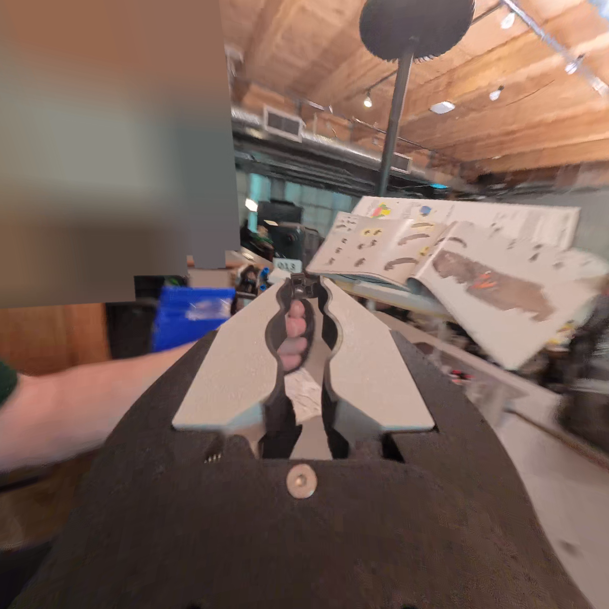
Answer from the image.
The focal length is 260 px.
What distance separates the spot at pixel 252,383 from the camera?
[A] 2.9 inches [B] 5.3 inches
[A]
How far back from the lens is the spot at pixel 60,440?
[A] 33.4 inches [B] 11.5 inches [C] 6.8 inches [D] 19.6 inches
[B]
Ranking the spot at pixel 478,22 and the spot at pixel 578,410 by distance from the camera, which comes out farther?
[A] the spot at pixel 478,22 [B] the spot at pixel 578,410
[A]
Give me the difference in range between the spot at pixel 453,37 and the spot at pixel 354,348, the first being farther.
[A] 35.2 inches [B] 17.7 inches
[A]
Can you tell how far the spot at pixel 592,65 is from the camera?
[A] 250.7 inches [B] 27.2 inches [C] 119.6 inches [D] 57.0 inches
[C]
